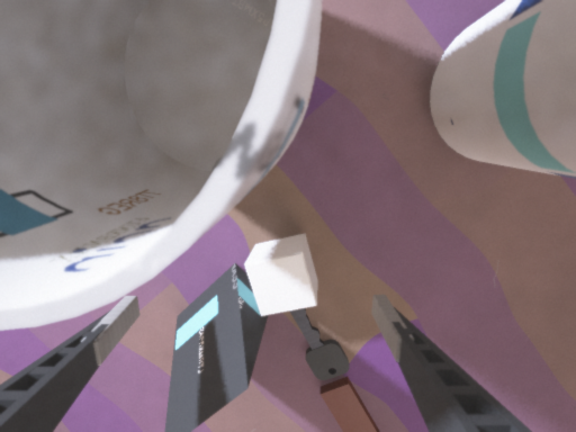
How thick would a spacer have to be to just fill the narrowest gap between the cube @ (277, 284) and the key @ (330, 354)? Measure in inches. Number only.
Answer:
0.3
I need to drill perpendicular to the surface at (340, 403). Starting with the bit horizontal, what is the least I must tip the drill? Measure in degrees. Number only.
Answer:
90
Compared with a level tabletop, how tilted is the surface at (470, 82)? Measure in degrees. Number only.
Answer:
90
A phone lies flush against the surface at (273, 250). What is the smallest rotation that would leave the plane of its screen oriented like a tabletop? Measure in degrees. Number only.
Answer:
90
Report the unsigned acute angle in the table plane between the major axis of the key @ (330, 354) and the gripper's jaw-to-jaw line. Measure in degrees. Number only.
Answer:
61
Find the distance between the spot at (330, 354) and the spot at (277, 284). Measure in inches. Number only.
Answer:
2.3
